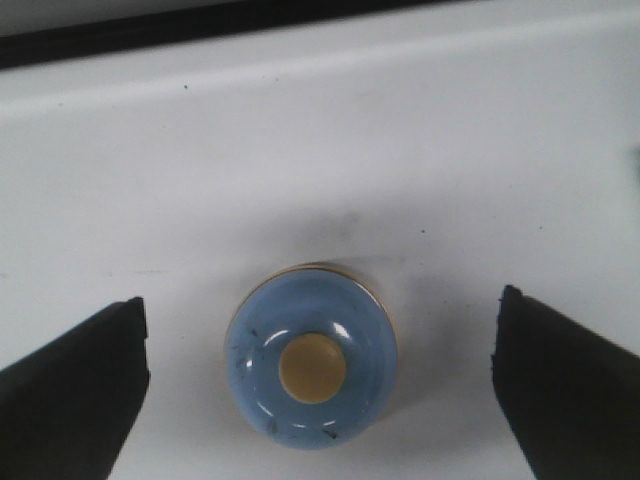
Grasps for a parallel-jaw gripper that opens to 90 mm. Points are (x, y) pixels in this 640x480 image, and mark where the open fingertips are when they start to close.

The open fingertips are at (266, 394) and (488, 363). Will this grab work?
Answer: No

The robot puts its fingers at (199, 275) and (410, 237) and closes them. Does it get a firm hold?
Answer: No

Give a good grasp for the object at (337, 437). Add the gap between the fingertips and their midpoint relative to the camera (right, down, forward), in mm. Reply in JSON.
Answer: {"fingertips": [[199, 358], [422, 343]], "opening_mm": 82, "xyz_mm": [-3, 49, 180]}

